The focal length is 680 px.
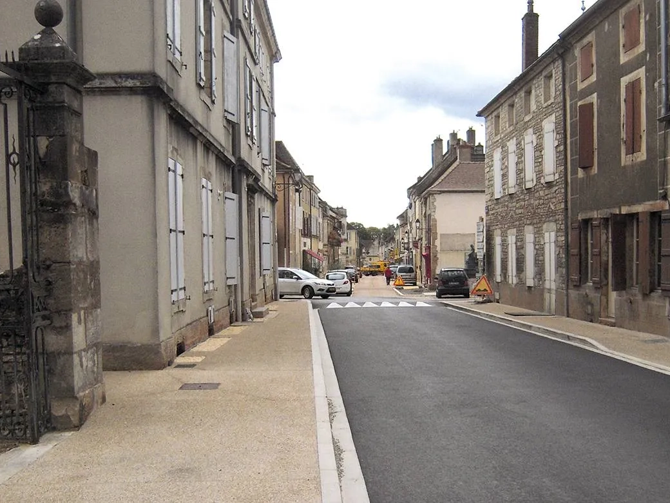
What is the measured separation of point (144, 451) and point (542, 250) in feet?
57.0

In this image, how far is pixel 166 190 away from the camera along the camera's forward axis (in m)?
9.66

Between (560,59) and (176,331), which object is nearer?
(176,331)

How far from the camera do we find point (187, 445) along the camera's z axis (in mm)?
5650

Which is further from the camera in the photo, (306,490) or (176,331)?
(176,331)

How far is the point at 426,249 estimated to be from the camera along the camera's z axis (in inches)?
1955

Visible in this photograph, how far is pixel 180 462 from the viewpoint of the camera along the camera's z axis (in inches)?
203

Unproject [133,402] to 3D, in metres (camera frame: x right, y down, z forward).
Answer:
(-2.14, 1.60, 7.20)

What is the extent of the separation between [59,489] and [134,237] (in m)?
5.09

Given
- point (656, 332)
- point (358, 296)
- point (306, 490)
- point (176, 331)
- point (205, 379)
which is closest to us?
point (306, 490)

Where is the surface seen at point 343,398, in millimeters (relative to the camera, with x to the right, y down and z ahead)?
(93, 1701, 7800)

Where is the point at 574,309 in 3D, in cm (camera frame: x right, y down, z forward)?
(650, 157, 1822)

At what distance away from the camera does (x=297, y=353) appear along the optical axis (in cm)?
1122

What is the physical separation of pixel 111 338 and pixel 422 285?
146 ft

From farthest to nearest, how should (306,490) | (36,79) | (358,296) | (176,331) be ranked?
1. (358,296)
2. (176,331)
3. (36,79)
4. (306,490)

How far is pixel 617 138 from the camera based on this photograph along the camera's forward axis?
1549cm

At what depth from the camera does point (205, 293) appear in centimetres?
1289

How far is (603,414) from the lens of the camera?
22.5ft

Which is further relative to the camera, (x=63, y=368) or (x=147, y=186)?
(x=147, y=186)

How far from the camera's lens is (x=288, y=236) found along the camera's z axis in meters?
43.0

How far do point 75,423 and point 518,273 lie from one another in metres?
19.3

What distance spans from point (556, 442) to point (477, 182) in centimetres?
4288

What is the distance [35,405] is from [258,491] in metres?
2.34
